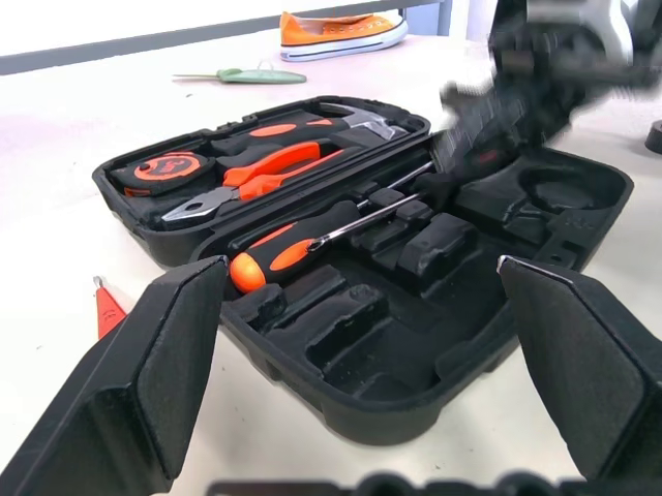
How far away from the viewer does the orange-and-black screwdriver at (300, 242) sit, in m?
Approximately 0.21 m.
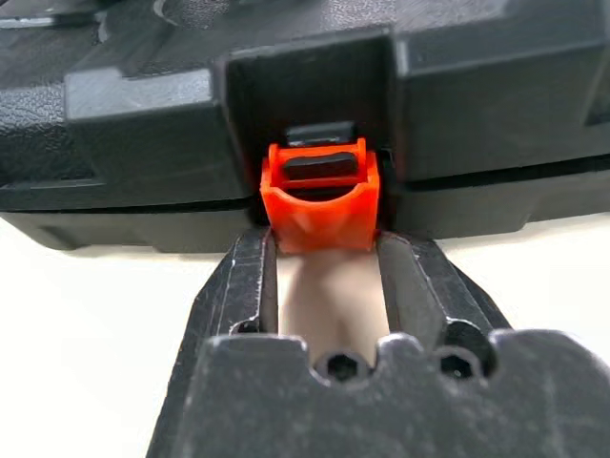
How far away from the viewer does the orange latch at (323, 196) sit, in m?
Approximately 0.09 m.
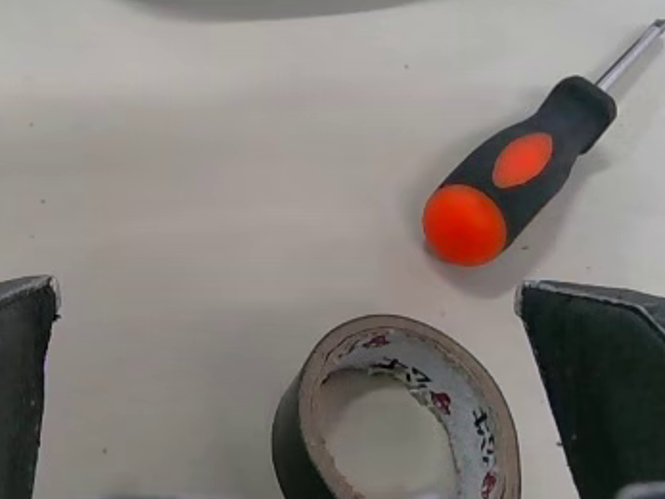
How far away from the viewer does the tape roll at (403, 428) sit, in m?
Approximately 0.16 m.
